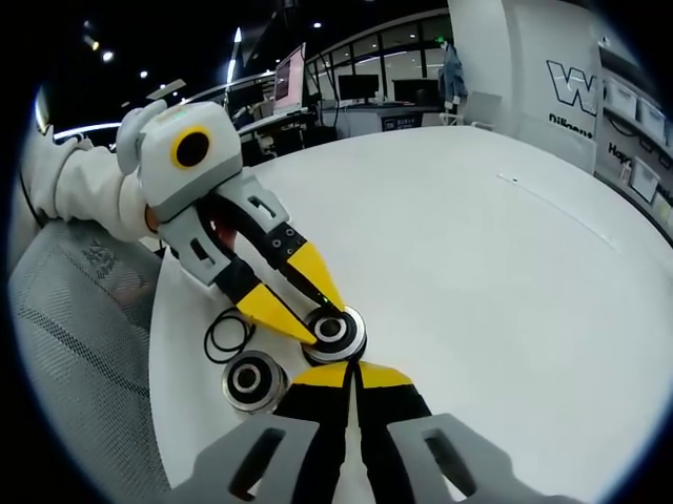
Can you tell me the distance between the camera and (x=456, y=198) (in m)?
0.268

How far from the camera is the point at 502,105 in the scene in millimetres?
1282

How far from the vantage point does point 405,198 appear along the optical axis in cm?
27.8

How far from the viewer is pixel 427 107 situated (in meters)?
1.774

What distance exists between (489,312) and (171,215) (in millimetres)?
228

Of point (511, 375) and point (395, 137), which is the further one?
point (395, 137)

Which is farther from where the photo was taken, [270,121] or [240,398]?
[270,121]

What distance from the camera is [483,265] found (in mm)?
175

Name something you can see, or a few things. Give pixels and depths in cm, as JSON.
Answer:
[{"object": "held wheel", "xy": [334, 332], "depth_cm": 12.8}]

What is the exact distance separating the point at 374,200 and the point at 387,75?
164.23 inches

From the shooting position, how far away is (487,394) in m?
0.096

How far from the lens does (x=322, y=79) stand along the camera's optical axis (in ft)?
11.000

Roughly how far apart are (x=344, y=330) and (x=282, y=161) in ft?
1.682

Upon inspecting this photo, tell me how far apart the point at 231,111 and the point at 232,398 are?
400.0cm

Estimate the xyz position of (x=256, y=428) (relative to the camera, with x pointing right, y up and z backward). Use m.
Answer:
(-0.026, -0.049, -0.046)

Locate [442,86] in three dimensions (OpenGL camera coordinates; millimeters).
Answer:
(1023, 1831, -1679)

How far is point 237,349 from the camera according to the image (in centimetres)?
14.4

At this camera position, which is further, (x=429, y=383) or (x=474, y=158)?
(x=474, y=158)
